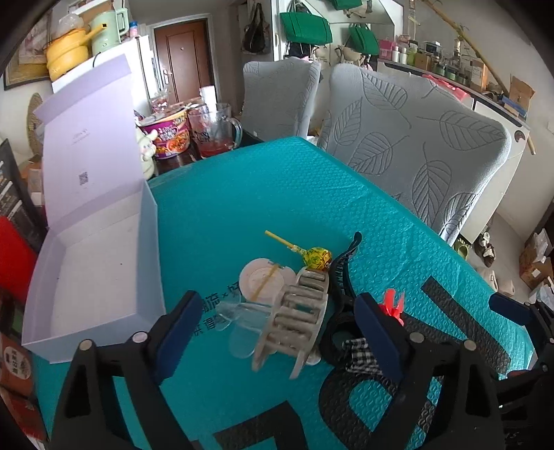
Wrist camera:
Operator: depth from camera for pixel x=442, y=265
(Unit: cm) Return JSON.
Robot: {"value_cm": 19.4}
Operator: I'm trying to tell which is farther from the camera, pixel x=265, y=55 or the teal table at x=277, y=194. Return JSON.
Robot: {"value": "pixel x=265, y=55"}
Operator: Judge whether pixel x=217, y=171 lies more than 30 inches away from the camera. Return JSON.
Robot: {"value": false}
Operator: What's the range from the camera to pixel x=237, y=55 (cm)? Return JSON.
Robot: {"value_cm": 207.0}
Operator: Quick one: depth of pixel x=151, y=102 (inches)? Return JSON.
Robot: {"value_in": 22.2}
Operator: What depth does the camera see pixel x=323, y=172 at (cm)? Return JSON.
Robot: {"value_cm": 32.0}
